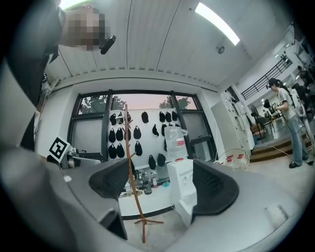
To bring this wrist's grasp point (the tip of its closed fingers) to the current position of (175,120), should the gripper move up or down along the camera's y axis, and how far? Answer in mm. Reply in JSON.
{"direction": "up", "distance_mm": 170}

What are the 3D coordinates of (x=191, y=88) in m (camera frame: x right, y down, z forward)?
(1.026, -1.148, 2.085)

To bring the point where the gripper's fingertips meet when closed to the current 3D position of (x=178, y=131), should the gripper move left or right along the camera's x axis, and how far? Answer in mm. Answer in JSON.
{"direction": "right", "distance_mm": 267}

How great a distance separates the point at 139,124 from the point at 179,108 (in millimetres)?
1107

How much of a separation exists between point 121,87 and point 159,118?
4.082ft

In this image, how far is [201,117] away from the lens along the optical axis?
2.055 meters

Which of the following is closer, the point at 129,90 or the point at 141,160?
the point at 141,160

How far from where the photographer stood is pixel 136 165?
1283mm

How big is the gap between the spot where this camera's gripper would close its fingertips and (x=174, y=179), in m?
0.975

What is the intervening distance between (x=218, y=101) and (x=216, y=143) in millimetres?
1546

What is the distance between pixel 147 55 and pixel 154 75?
51.6 centimetres

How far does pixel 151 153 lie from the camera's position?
142.8cm

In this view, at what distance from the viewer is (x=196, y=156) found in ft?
5.552

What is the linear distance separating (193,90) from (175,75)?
2.601 feet

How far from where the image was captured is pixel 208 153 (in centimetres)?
185.6

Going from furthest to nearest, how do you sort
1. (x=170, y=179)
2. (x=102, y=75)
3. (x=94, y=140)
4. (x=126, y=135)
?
1. (x=102, y=75)
2. (x=94, y=140)
3. (x=170, y=179)
4. (x=126, y=135)

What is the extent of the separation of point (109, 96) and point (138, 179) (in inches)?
75.25

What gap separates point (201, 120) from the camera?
2.014 metres

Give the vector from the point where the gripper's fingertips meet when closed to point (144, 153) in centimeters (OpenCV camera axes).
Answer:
(-27.4, 51.1, 128.6)

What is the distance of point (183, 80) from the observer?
6.368 feet

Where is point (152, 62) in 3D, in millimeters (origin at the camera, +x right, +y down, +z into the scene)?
(-152, -1453, 1439)

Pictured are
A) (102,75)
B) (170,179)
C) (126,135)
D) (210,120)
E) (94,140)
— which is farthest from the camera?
(210,120)

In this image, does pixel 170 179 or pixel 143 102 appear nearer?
pixel 170 179

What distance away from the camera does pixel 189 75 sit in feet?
6.316

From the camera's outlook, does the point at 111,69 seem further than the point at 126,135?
Yes

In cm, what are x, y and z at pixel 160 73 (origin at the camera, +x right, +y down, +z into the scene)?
(4.9, -134.4, 174.2)

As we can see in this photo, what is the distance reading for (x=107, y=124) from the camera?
131.7 centimetres
